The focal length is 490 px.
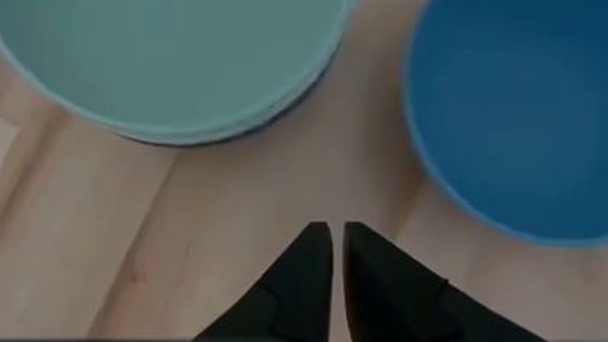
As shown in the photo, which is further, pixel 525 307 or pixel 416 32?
pixel 525 307

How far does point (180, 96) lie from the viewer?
0.212 metres

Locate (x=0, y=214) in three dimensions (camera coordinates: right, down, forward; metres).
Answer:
(-0.182, 0.026, 0.289)

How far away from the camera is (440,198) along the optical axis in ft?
0.981

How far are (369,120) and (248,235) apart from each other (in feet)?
0.334

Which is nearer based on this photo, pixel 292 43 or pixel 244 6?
pixel 292 43

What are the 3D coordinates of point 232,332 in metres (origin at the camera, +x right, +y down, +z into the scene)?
(-0.009, 0.020, 0.060)

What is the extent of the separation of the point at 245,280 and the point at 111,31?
156 millimetres

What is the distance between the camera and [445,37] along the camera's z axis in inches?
10.79

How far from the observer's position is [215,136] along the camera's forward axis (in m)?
0.201

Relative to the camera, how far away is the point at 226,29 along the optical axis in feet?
0.767

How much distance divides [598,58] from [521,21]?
0.048 meters

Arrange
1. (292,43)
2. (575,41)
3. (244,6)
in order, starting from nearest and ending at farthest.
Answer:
1. (292,43)
2. (244,6)
3. (575,41)

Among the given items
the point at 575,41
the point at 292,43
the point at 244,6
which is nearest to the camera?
the point at 292,43

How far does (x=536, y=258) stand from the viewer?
0.976 feet

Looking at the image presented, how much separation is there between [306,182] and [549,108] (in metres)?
0.153

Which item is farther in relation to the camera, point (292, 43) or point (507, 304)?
point (507, 304)

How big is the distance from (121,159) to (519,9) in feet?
0.812

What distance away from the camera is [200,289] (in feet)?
0.949

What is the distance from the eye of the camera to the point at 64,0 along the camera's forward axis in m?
0.222

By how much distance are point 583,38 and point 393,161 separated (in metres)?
0.127

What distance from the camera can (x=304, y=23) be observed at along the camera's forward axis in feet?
0.706

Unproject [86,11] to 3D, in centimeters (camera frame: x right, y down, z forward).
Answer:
(-10.3, -7.6, 22.9)
